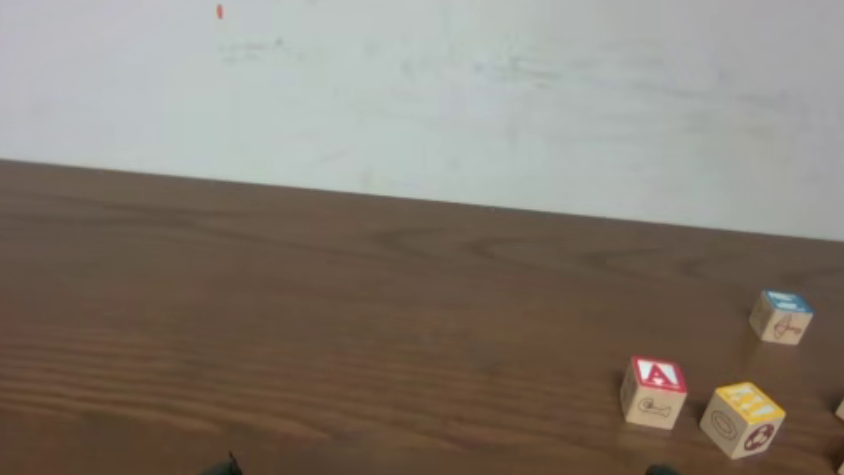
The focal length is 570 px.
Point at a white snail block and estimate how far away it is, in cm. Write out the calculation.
Position in the image: (743, 416)
Opposite edges: (715, 392), (768, 445)
Apparent size = √((768 - 715)² + (445 - 392)²) = 75 px
True size ≈ 4.3 cm
Distance from the camera = focal length · true size / apparent size = 570 · 4.3 / 75 = 32.7 cm
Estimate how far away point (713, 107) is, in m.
0.555
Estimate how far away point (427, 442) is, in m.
0.323
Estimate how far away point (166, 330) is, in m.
0.383
